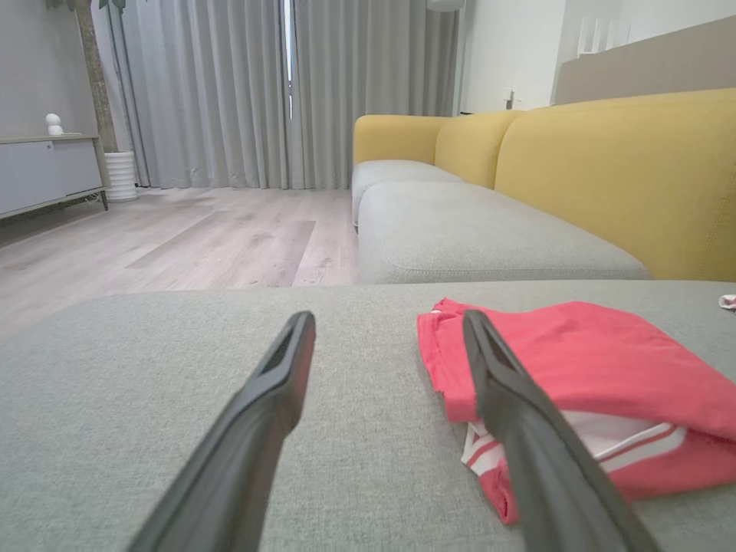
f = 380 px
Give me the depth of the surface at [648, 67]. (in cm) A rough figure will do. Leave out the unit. 115
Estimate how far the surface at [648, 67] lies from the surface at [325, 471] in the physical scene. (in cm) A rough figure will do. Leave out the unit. 154
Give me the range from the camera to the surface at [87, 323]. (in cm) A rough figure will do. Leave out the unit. 40
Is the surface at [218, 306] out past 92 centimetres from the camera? No
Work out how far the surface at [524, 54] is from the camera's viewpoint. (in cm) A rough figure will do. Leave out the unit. 201
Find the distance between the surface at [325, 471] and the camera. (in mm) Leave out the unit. 211
